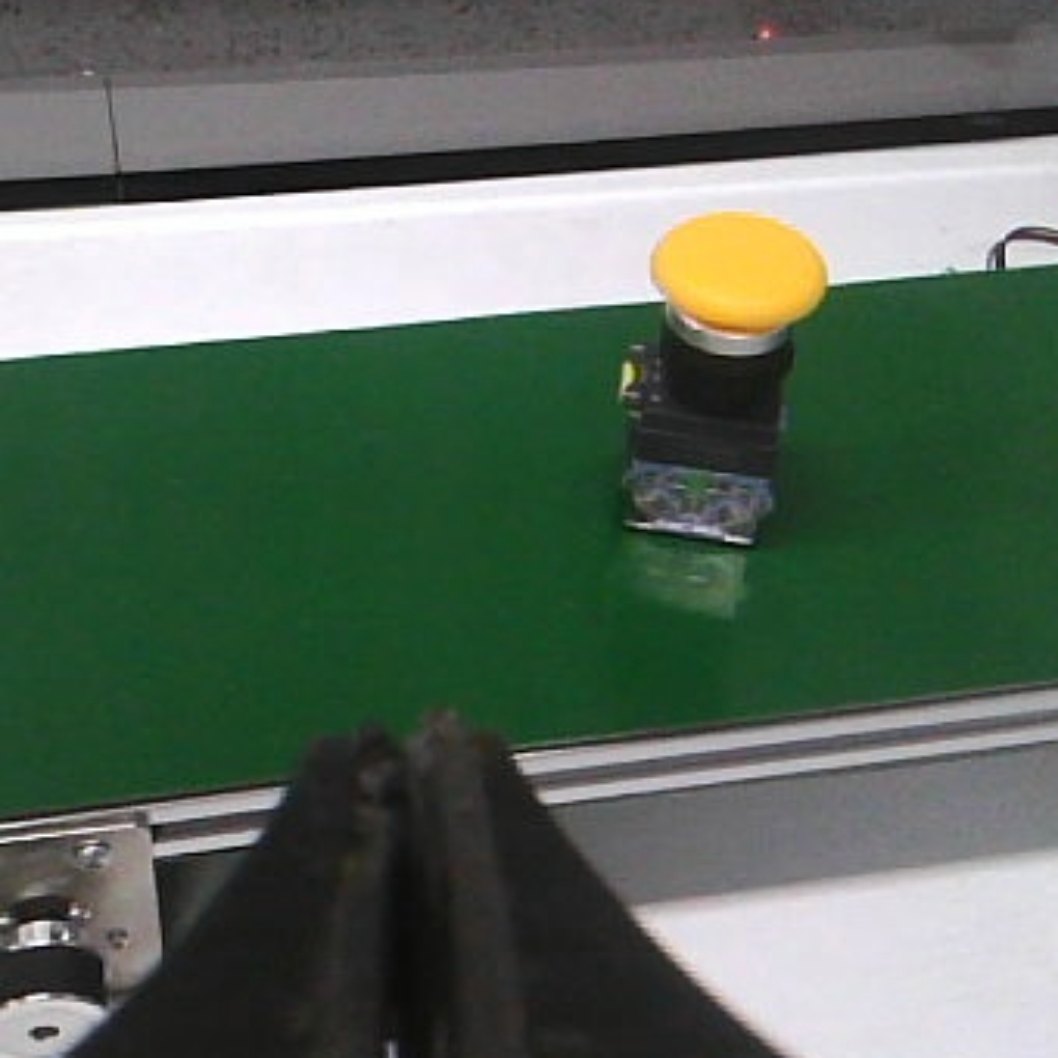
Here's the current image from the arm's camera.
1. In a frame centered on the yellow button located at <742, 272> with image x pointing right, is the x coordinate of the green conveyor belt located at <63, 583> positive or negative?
negative
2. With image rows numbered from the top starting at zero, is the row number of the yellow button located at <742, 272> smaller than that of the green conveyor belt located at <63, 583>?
yes
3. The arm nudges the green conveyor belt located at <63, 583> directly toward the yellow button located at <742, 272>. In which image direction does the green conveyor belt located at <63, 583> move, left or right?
right
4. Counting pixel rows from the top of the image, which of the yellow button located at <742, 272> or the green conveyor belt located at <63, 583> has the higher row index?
the green conveyor belt
